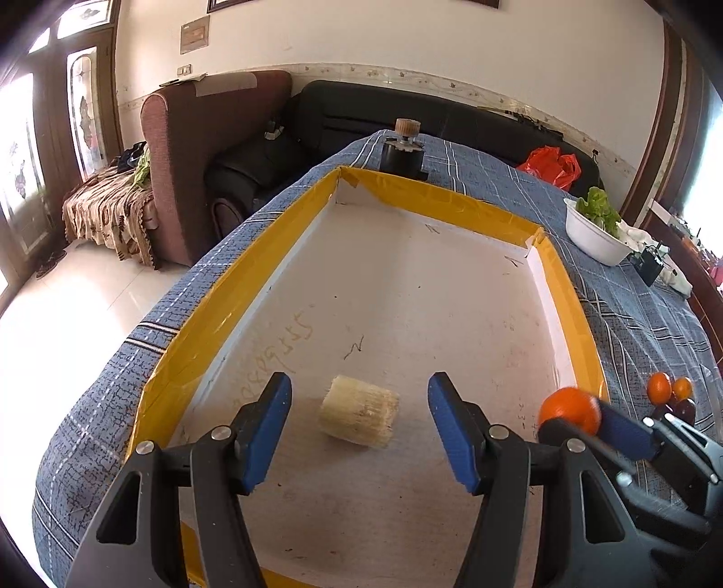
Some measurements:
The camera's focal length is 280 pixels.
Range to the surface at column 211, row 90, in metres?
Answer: About 0.772 m from the camera.
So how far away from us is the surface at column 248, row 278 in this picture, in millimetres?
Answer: Depth: 157 mm.
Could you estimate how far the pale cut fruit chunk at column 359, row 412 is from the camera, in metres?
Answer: It's 0.110 m away.
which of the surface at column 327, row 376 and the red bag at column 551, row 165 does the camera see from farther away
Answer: The red bag at column 551, row 165, by depth.
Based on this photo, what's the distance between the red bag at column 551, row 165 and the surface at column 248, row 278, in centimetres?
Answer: ~117.7 cm
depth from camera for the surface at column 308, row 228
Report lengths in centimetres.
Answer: Close to 22.9 cm.
